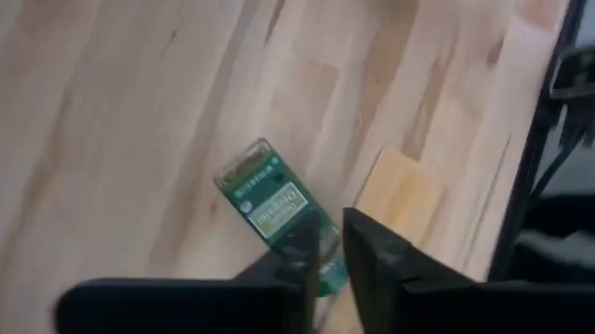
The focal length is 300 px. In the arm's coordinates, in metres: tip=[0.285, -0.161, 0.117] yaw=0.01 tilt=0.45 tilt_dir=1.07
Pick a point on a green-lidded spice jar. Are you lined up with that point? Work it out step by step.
Green-lidded spice jar: pixel (271, 197)
Where the gripper would land: (287, 206)
Offset right in the picture ~ -0.010 m
Offset up in the picture ~ 0.005 m
Picture right, in the arm's axes = (cos(yaw), sin(yaw)) = (cos(0.01), sin(0.01)) = (1.000, 0.010)
Picture up, in the arm's axes = (-sin(yaw), cos(yaw)) = (-0.010, 1.000)
Move = offset right * picture right + offset up * picture up = -0.010 * (1.000, 0.010) + 0.005 * (-0.010, 1.000) = (-0.010, 0.005) m
New position = tip + move = (0.285, -0.161) + (-0.010, 0.005) = (0.275, -0.156) m
Length of the move = sqrt((-0.010)**2 + 0.005**2) = 0.011 m
Lined up (within 0.02 m)? 0.011 < 0.02, so yes
